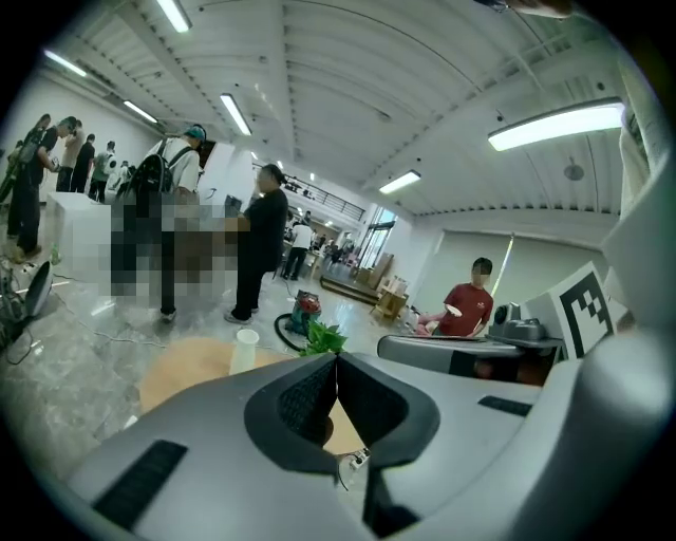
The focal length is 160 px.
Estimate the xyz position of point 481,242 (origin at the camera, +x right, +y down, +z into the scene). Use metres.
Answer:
(2.926, -0.616, 2.585)

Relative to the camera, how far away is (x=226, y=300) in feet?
5.709

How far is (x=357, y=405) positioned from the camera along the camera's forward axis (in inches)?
2.96

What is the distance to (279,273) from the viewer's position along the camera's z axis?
11.857 ft

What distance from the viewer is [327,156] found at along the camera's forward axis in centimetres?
318.5

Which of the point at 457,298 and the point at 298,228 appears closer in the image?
the point at 457,298

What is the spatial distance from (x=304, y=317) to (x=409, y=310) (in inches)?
105.51

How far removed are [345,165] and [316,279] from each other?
119.34 inches

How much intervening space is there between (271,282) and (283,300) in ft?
2.193

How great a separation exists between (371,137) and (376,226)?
11.603 feet

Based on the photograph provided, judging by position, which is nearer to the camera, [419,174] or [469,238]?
[419,174]

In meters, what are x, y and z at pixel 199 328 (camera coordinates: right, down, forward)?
(-1.258, 0.505, 1.143)

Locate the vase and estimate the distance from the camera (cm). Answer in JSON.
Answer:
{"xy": [246, 351], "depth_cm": 49.8}

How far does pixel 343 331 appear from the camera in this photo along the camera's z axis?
7.694ft

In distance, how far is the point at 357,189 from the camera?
407.0 cm

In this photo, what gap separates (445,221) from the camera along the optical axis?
3.424 meters

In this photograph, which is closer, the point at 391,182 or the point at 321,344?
the point at 321,344

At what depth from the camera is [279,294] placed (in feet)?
8.526
